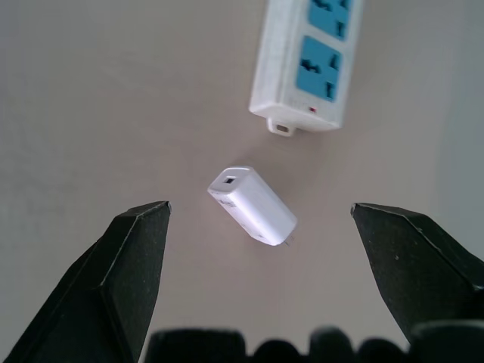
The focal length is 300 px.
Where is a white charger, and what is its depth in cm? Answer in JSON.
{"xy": [239, 189], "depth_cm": 17.5}
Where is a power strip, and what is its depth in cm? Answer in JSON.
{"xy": [310, 35], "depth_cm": 18.8}
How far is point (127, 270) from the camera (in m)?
0.067
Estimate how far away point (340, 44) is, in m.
0.202
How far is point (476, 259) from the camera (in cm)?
6.3
